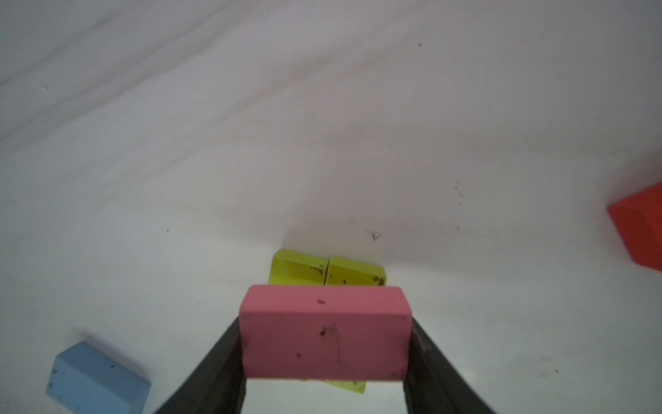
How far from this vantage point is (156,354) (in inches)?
6.12

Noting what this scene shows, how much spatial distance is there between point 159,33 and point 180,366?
0.201 meters

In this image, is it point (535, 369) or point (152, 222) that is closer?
point (535, 369)

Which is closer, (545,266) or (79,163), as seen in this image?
(545,266)

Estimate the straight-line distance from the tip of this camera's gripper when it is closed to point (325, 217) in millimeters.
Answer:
56

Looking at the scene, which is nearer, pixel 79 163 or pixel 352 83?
pixel 352 83

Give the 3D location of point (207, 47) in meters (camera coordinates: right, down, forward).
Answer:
(-0.069, -0.083, 0.139)

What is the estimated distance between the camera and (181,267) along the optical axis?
0.490 ft

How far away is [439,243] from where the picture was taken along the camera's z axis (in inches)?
4.92

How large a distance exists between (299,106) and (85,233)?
0.551ft

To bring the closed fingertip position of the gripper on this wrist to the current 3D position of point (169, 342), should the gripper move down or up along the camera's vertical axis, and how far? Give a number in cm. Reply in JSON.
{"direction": "down", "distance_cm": 4.1}

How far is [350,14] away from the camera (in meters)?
0.126

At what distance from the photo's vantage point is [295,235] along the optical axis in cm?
13.7

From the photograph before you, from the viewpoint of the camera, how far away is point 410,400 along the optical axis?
8.3 centimetres

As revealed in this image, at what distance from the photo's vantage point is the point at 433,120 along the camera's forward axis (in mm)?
123

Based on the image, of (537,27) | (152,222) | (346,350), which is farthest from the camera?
(152,222)

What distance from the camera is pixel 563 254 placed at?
116mm

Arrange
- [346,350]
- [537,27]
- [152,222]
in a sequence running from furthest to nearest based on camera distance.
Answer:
[152,222] > [537,27] > [346,350]

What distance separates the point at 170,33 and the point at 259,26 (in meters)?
0.058

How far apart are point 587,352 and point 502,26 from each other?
0.523 ft

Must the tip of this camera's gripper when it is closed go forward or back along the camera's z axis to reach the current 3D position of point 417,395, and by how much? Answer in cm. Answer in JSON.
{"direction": "back", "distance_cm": 1.7}

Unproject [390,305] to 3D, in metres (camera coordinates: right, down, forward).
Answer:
(0.024, 0.037, 0.082)

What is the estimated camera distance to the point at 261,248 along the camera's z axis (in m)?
0.141

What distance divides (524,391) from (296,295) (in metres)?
0.137

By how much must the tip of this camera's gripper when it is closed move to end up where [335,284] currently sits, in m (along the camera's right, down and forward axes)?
(0.008, -0.008, 0.025)

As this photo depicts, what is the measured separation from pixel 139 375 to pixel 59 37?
0.221m

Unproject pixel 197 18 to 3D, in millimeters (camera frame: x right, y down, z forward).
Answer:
(-75, -100, 140)
